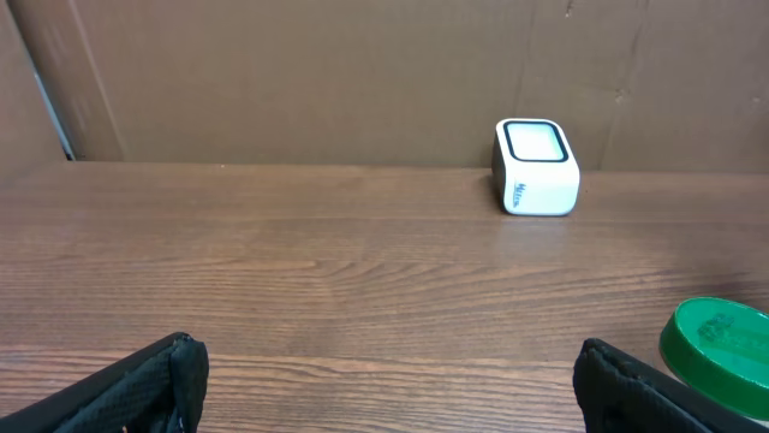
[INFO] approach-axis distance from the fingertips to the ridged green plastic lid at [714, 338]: 0.09 meters.
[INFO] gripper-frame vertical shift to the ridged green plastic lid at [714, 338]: 0.08 meters down.
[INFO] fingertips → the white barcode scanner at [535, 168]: 0.43 meters.
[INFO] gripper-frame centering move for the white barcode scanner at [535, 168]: 0.18 meters right and 0.08 meters down.
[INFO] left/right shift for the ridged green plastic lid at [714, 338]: 0.18 meters right.
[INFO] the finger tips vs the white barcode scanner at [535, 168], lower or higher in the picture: Lower.
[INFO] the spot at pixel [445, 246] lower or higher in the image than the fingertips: Higher.
